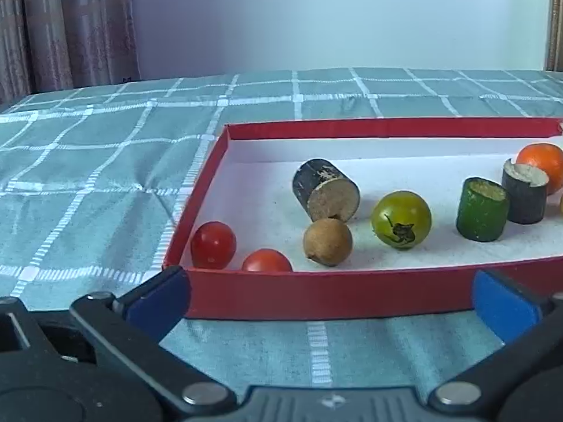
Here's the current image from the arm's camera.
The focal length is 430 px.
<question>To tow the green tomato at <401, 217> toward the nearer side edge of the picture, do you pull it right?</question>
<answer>yes</answer>
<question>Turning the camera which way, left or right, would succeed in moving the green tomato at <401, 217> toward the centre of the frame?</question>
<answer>right</answer>
